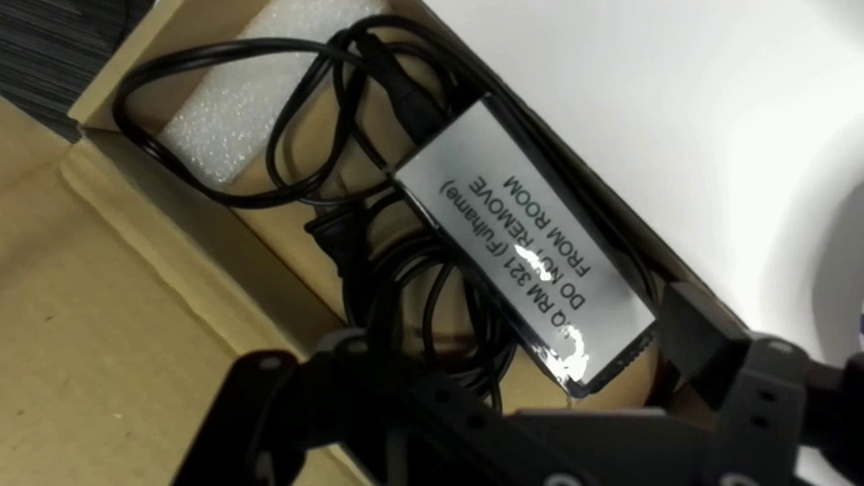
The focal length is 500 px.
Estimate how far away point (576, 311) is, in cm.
17.9
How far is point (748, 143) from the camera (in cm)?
20.5
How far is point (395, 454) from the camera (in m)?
0.10
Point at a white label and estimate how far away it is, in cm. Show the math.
Location: (472, 179)
Edge pixels: (437, 137), (613, 357)
Span in the image = √((613 - 437)² + (357 - 137)²) = 282 px
Real span ≈ 10.2 cm
Distance from the camera = focal length · real span / span in the image = 500 · 10.2 / 282 = 18.1 cm
